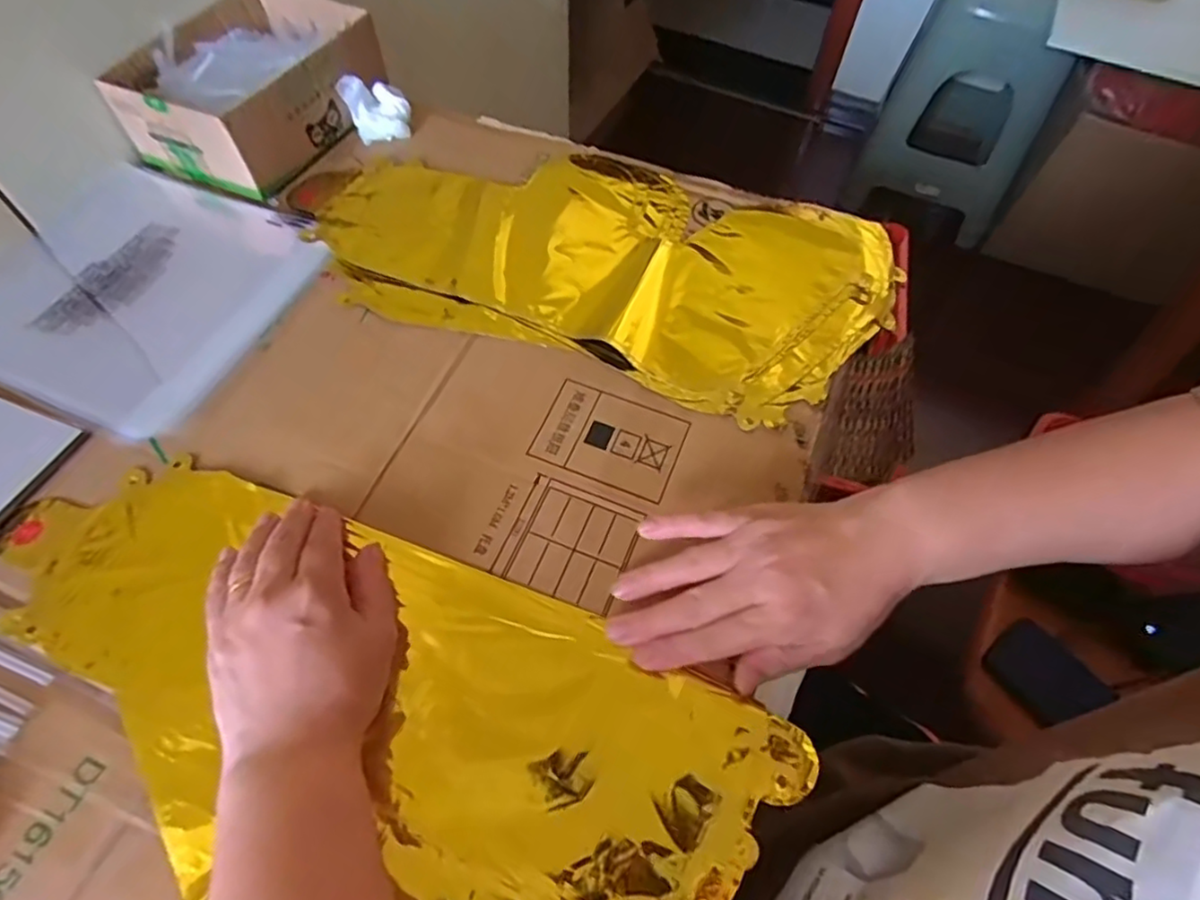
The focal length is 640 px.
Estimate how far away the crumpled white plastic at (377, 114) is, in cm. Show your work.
Edges: (344, 103), (409, 103)
Actual size ≈ 5.7 cm
Size in the image = 409 − 344 = 65 px
Distance = focal length × actual size / size in the image = 640 × 5.7 / 65 = 56.1 cm
